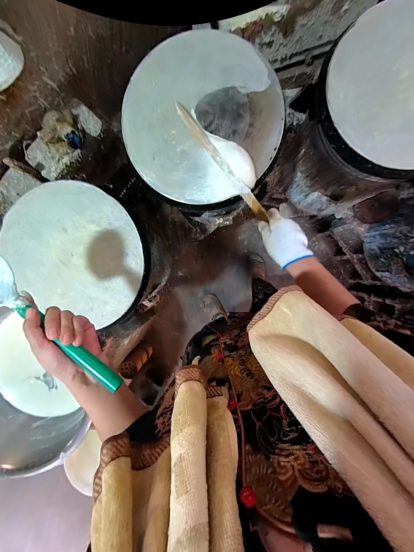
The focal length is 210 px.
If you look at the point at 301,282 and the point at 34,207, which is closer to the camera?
the point at 301,282

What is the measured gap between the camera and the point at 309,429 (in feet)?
0.520

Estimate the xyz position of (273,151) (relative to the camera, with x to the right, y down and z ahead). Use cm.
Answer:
(15.8, -29.7, 48.8)

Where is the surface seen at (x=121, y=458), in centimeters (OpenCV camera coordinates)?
(-7.6, 16.3, 18.3)

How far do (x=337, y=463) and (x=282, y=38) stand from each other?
37.03 inches

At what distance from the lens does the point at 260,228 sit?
1.597ft

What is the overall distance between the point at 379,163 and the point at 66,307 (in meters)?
0.848

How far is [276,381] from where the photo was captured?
0.205 metres

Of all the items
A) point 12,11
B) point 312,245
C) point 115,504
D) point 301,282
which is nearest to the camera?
point 115,504

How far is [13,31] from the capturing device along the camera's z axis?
1.531 feet

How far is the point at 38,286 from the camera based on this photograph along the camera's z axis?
550 millimetres

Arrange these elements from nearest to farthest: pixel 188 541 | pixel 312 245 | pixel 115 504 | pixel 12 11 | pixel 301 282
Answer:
pixel 188 541 → pixel 115 504 → pixel 301 282 → pixel 12 11 → pixel 312 245

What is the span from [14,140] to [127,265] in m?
0.561

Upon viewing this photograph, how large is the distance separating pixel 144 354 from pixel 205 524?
1344mm

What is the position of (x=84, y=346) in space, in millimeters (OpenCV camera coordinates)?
(-190, 110, 318)

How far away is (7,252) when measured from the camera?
1.773 ft

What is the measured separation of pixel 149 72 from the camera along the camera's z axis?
0.470 meters

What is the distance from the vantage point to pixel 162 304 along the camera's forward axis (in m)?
1.450

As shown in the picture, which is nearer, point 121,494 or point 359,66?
point 121,494

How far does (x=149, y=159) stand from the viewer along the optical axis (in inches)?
19.73

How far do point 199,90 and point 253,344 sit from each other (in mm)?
562

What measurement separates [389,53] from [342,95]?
0.454 feet

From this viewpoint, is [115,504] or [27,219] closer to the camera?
[115,504]
